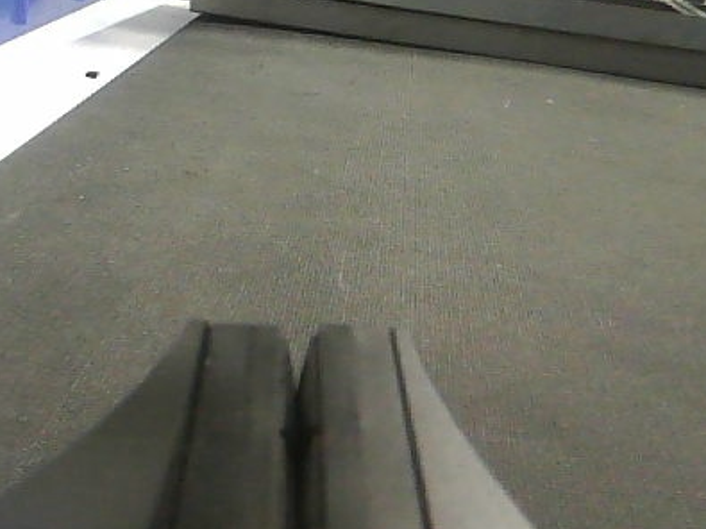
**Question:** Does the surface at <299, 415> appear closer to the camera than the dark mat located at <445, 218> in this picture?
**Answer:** yes

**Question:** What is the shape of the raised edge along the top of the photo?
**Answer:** Long and straight, like a bar

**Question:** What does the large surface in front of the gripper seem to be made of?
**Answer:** It seems to be made of a ribbed or woven material, like carpet or textured matting.

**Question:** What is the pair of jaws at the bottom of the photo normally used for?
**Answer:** They are normally used for gripping and picking up objects.

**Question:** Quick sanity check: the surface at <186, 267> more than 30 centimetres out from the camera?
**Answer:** yes

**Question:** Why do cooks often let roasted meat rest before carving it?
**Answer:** Resting helps the meat hold on to its juices when it is cut.

